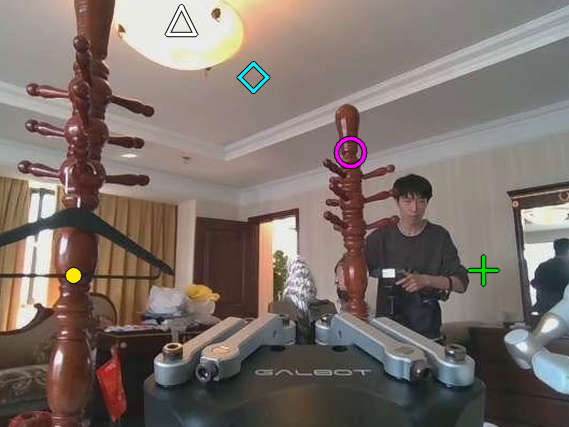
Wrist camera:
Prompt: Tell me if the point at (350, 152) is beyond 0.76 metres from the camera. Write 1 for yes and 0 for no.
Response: 1

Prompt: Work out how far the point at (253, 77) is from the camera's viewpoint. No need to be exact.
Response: 3.0 metres

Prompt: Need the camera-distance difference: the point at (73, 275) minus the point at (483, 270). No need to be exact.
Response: -2.6 metres

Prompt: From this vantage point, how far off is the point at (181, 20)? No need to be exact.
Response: 1.8 metres

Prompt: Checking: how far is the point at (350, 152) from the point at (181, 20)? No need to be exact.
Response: 0.9 metres

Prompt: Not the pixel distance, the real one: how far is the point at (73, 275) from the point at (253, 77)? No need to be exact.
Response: 2.5 metres

